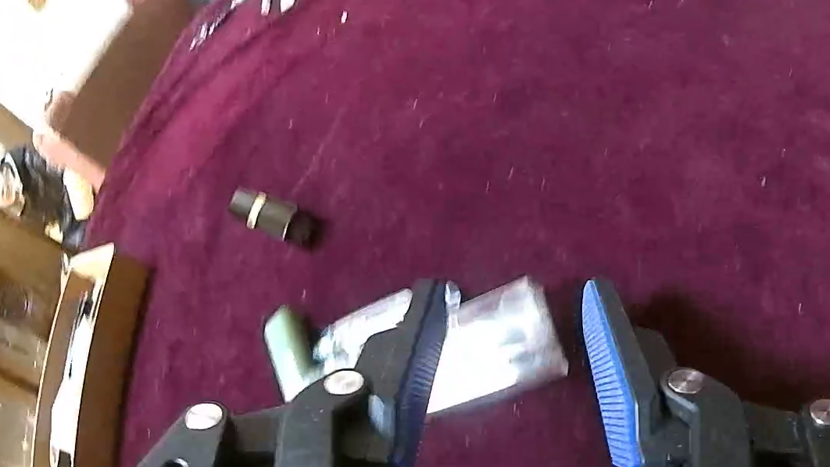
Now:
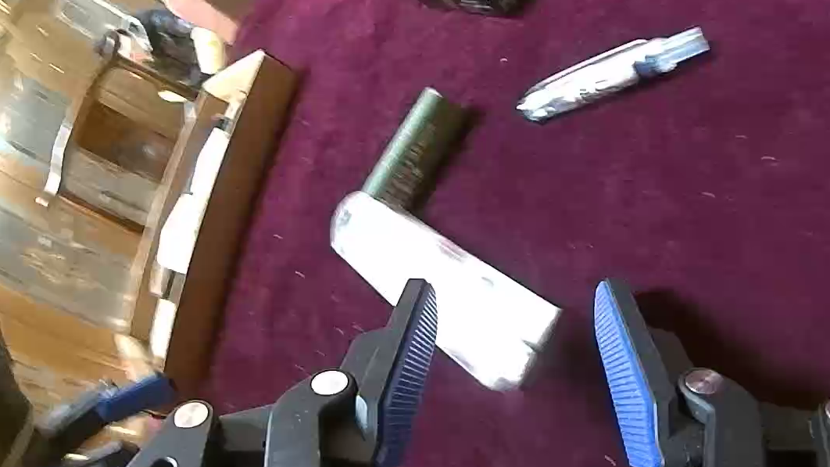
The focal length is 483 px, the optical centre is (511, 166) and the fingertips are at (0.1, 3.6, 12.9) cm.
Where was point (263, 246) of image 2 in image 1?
[138, 440]
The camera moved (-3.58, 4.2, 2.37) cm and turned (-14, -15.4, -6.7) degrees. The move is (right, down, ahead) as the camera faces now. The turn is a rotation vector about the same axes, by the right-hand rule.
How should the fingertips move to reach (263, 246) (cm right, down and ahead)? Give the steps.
Same point in image 1: (138, 440)
Lens distortion: too large to triangulate
Estimated depth ≈ 27.7 cm
Right of the camera ≈ -15.8 cm
Down from the camera ≈ 5.1 cm
Offset = (right, down, depth) − fingertips = (-15.8, 5.1, 27.7) − (0.1, 3.6, 12.9) = (-15.9, 1.5, 14.8) cm
Between the fingers? no
